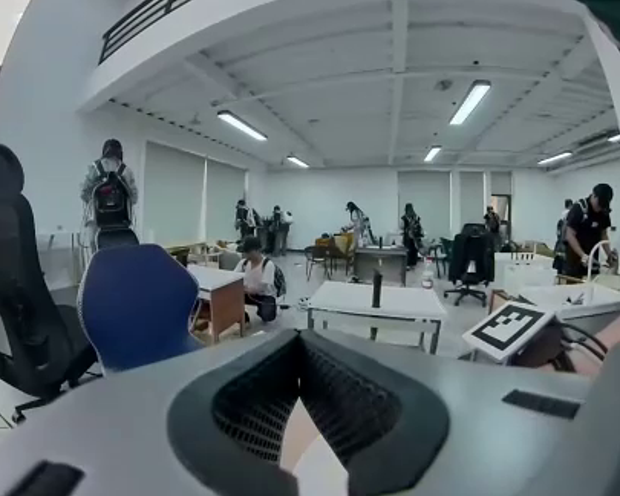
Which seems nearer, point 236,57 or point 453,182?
point 236,57

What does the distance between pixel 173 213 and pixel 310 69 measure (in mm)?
3344

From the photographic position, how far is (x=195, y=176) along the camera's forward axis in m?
4.201

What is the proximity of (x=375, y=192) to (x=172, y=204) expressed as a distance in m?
3.993

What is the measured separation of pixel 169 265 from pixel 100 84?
2.679 m

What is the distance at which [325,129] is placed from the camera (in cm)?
393.4

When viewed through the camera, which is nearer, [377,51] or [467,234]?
[377,51]

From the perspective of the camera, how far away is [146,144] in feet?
9.903

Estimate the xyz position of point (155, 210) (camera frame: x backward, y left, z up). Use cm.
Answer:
(-342.4, 263.4, 59.2)

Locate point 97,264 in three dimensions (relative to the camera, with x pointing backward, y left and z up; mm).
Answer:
(-600, 703, -74)

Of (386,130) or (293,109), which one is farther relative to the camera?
(386,130)

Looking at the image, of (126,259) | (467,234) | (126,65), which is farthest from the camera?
(467,234)

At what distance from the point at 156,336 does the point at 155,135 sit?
3.806 metres

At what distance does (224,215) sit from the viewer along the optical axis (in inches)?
201.71

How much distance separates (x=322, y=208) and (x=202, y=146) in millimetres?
2845

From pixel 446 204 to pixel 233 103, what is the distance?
4405 mm

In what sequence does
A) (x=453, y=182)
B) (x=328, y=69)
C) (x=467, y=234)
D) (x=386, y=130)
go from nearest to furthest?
(x=328, y=69) → (x=467, y=234) → (x=386, y=130) → (x=453, y=182)

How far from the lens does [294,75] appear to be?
221.1 centimetres

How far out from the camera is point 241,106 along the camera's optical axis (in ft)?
9.044

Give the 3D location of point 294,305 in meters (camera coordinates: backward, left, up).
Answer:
(-3.007, 0.195, -0.754)

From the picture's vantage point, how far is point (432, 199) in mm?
4490

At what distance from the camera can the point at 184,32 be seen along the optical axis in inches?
46.62

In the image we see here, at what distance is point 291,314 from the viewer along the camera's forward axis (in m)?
2.752
